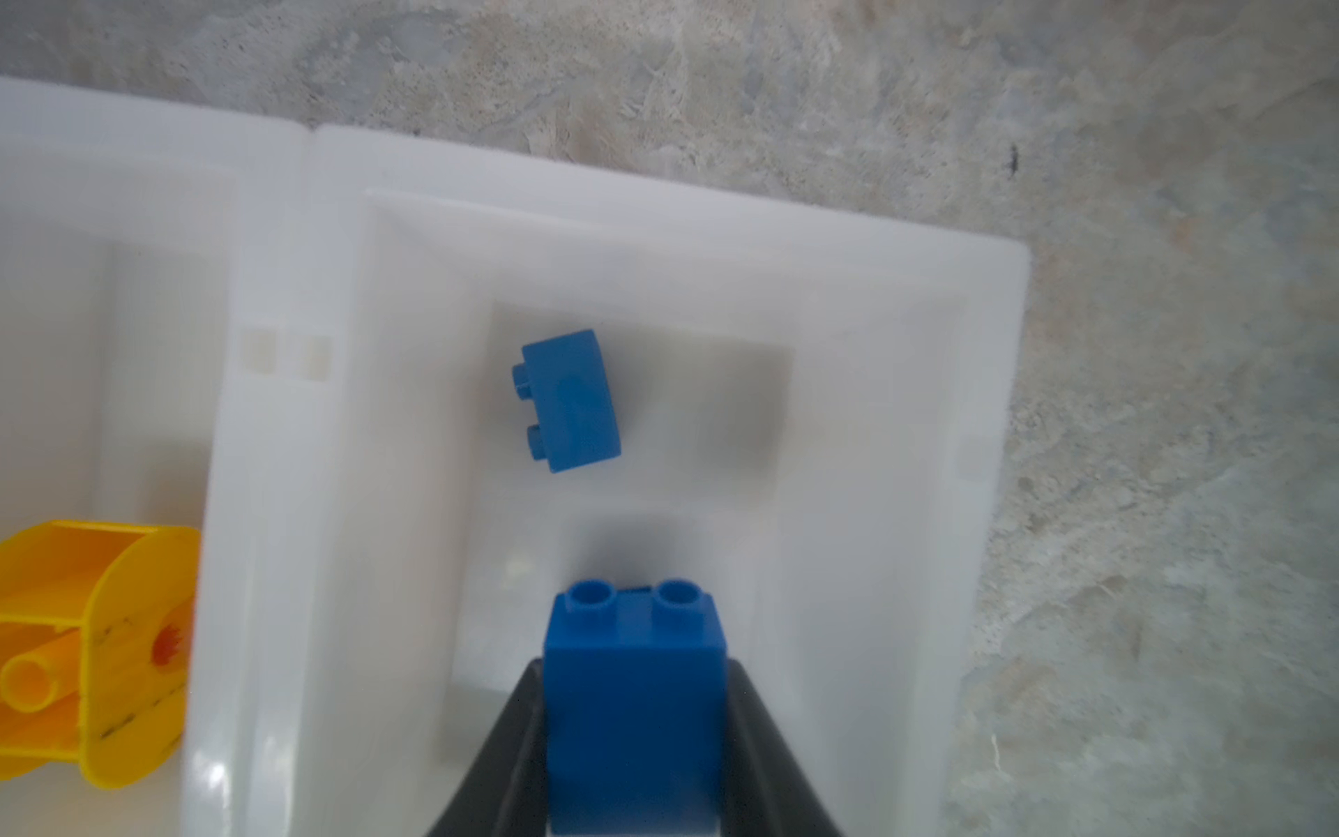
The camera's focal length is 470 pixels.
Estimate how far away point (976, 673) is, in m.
0.162
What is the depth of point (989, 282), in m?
0.079
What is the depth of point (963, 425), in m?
0.080
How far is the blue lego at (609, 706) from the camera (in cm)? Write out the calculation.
Physical size ≈ 3.0 cm
Edge pixels: (545, 707), (725, 706)
Size in the image = √((725 − 545)² + (707 − 706)²) = 180 px
Distance = focal length × physical size ÷ size in the image = 470 × 3.0 ÷ 180 = 7.8 cm
